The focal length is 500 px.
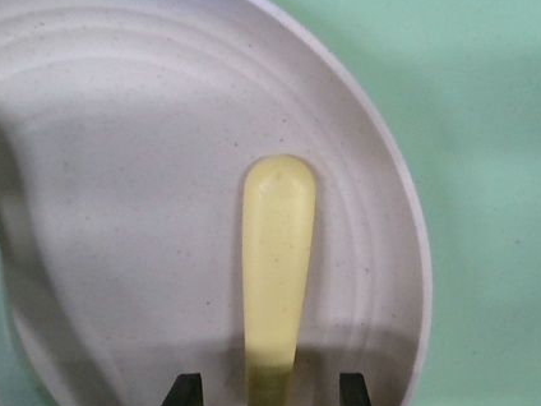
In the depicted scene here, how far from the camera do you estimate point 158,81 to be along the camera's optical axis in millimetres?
154

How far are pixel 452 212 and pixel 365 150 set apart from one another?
0.133 feet

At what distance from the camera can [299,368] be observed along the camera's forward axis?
0.167 metres

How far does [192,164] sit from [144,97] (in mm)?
25

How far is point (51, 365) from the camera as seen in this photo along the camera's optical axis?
17.5 centimetres

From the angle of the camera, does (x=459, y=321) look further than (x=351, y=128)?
Yes

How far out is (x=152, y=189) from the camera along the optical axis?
161mm

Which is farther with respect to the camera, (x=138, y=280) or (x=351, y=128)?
(x=138, y=280)

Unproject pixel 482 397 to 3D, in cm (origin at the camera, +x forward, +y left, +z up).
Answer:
(17.2, -7.7, -7.1)

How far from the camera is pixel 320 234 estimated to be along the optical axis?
6.31 inches

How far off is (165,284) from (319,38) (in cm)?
9.4

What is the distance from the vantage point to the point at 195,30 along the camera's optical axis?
0.492ft

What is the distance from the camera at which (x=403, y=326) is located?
15.1 cm

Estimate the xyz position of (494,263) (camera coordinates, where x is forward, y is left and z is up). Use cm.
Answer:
(16.2, -7.6, -2.1)

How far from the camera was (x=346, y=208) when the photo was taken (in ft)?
0.520

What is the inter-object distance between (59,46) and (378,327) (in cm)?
13.3

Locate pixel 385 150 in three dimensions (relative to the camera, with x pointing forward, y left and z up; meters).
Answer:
(0.133, -0.032, 0.014)

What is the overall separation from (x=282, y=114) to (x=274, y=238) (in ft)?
0.127

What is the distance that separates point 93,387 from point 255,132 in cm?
10.6

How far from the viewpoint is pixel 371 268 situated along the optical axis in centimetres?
16.0
